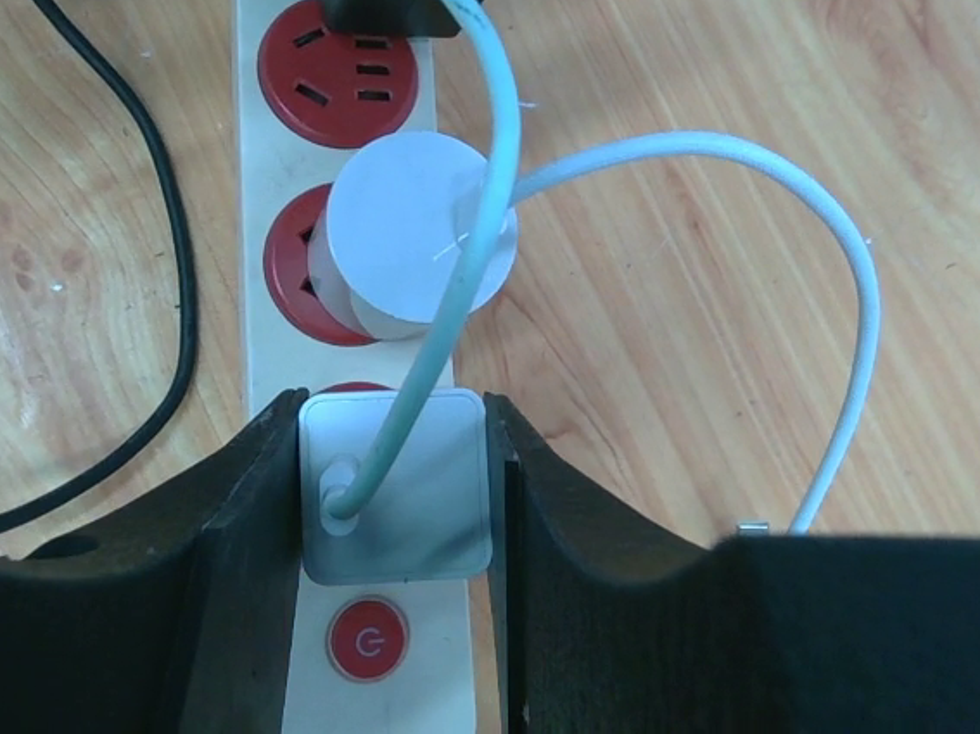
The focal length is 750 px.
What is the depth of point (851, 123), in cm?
24.7
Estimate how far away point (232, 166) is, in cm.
19.0
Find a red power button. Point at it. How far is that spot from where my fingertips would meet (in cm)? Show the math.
Where the fingertips would meet: at (398, 413), depth ≈ 14.9 cm
Red power button: at (367, 629), depth ≈ 15.4 cm
Forward = object depth - fingertip depth = 15.4 - 14.9 = 0.5 cm
Right of the fingertips ≈ -0.7 cm
Down from the fingertips ≈ 4.6 cm
Straight-line distance = √(forward² + right² + down²) = √(0.5² + (-0.7)² + 4.6²) = 4.7 cm
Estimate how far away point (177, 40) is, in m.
0.190
